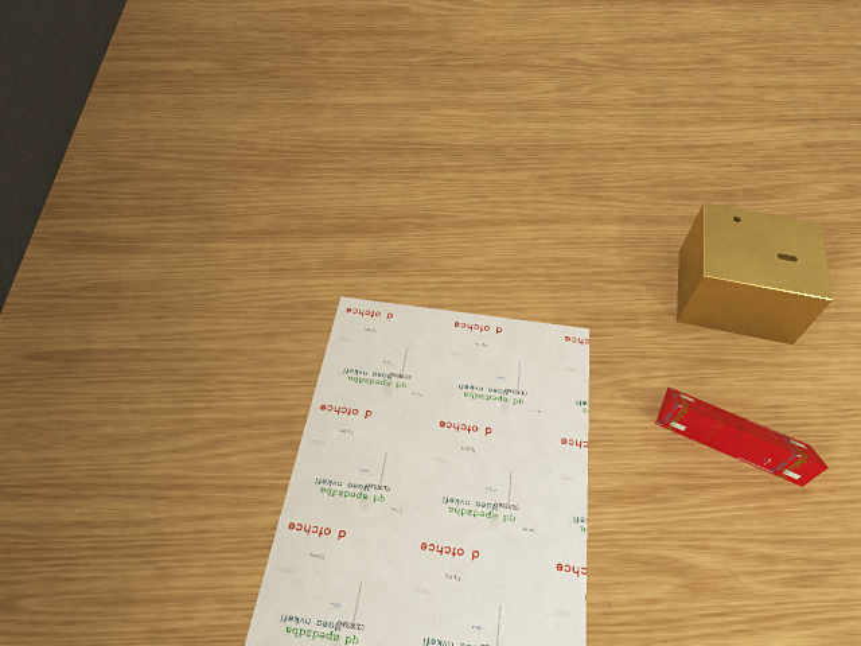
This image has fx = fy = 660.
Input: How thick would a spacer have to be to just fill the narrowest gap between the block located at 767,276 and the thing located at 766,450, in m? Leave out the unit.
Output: 0.06
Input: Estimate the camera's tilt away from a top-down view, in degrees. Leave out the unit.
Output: 34
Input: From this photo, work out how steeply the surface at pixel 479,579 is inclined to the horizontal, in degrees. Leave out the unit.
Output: 0
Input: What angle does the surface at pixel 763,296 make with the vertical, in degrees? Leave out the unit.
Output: 0
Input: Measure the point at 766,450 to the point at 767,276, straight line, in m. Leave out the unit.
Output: 0.13
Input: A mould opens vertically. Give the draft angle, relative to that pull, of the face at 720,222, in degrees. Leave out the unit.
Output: 90
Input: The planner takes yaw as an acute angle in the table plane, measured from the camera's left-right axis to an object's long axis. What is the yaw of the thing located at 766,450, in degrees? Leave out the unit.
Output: 27
